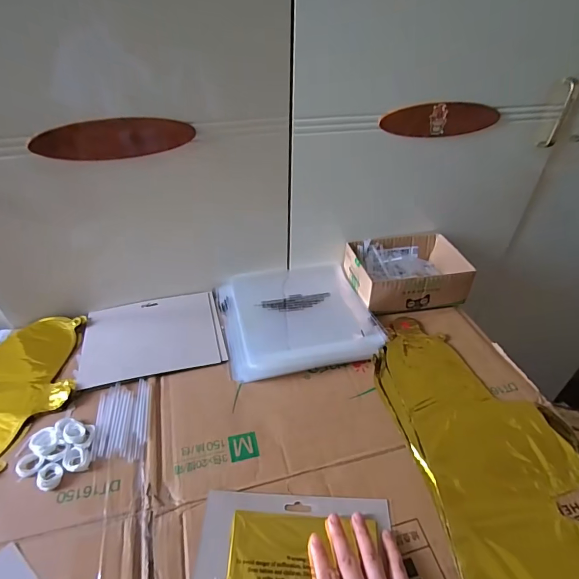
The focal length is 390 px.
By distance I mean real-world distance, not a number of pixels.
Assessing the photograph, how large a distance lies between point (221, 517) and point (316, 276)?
0.429 meters

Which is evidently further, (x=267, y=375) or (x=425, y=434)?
(x=267, y=375)

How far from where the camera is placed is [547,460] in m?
0.464

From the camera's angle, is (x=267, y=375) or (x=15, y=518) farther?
(x=267, y=375)

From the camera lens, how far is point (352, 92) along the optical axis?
720 mm

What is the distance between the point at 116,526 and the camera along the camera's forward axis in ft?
1.316

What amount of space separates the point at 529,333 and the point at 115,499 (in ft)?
4.783

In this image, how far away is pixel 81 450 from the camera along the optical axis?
45.6 cm

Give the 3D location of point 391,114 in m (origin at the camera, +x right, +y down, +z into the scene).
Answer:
(0.149, -0.256, 0.571)

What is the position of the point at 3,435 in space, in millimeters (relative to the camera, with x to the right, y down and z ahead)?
(-344, 176, 471)

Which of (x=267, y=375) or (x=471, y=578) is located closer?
(x=471, y=578)

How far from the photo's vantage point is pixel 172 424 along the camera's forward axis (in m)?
0.491

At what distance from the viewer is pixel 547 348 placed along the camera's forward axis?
1.363 metres

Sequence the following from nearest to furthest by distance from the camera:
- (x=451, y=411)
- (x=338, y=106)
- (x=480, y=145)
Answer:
(x=451, y=411), (x=480, y=145), (x=338, y=106)

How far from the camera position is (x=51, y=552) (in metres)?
0.386

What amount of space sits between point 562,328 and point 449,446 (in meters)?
1.131

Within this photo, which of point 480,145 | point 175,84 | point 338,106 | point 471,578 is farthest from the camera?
point 175,84

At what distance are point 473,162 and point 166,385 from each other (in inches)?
24.46

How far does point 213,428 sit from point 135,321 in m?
0.239

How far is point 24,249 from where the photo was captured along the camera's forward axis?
58.2 cm

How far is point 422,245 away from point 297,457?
0.460 m

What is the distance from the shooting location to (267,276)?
70.8 centimetres

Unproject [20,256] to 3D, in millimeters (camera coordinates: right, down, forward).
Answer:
(-399, -49, 580)
